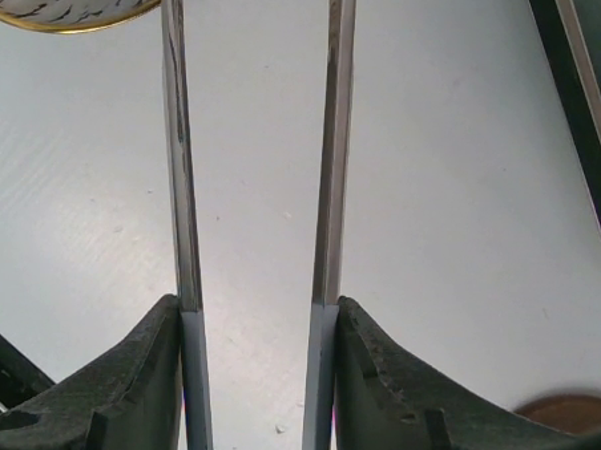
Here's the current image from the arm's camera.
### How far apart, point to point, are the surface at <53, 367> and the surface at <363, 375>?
about 10.6 inches

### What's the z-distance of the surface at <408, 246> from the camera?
about 11.1 inches

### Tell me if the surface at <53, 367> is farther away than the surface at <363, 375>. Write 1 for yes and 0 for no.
1

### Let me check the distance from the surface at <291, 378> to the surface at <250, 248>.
about 2.8 inches

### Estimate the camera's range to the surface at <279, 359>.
about 11.7 inches

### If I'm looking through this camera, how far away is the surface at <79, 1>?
about 10.4 inches

